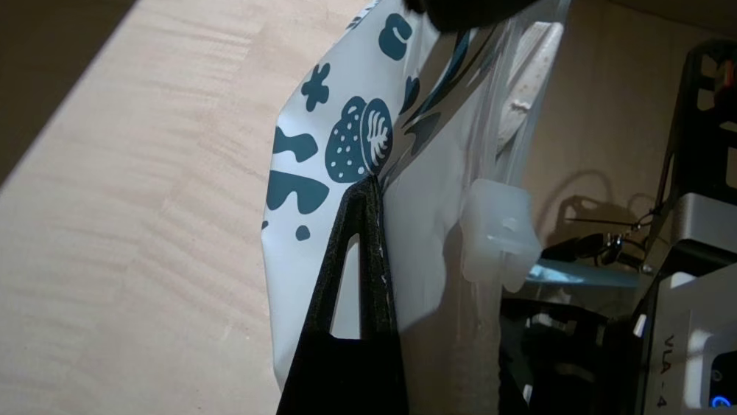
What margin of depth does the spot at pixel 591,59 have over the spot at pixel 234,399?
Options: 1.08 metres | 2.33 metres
1.08 metres
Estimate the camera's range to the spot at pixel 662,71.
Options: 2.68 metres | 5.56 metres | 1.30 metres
1.30 metres
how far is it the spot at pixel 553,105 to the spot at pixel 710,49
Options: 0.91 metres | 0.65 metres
0.65 metres
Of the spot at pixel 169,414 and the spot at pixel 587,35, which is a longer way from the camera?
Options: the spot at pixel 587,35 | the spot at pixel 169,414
the spot at pixel 587,35
